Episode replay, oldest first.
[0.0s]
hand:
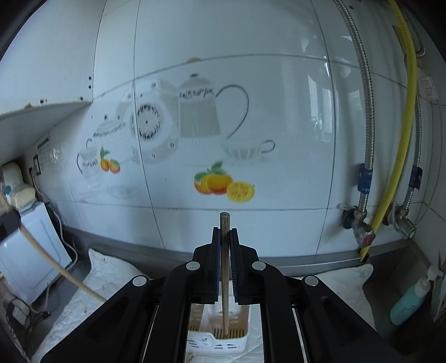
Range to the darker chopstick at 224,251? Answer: 113 mm
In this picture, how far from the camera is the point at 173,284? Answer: 64 mm
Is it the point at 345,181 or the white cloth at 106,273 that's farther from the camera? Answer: the white cloth at 106,273
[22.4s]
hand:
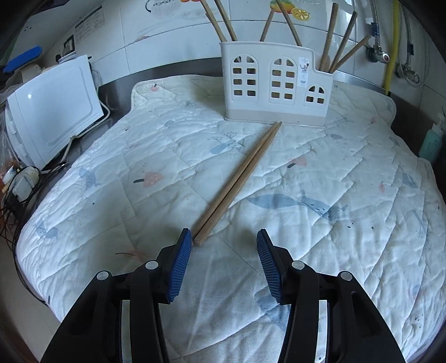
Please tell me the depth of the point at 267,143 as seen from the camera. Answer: 219 mm
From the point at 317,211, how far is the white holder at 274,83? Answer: 205 mm
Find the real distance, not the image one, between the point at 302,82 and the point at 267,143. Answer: 129 mm
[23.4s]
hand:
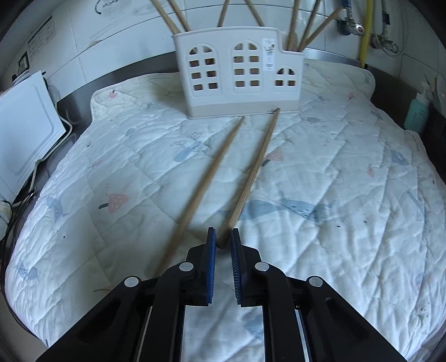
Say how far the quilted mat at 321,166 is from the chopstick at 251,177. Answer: 82 mm
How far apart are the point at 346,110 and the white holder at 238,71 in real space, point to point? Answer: 244 mm
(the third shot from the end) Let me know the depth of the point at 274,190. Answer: 267 mm
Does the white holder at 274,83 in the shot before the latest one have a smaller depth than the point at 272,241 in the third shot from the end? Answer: yep
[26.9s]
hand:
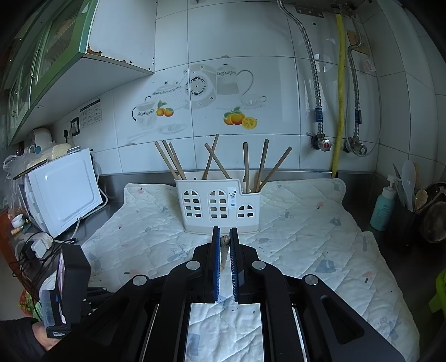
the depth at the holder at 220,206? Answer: 385 mm
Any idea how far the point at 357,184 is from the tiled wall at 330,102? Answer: 287 mm
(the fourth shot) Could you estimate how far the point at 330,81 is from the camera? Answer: 372 mm
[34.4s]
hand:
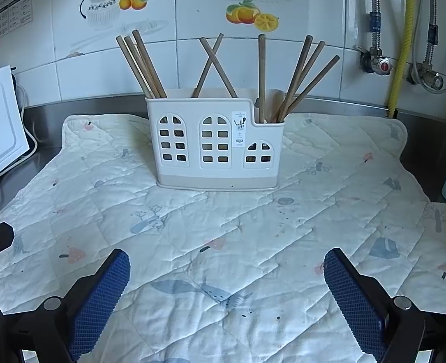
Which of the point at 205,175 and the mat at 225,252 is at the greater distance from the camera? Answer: the point at 205,175
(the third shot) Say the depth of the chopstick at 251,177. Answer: 168 mm
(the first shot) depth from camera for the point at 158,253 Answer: 354 mm
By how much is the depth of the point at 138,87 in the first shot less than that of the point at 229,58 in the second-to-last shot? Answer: 170 mm
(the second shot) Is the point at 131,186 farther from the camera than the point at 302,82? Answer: nope
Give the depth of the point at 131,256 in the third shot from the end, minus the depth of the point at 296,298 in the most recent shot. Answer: -104 mm
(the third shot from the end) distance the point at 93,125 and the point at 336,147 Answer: 517 mm
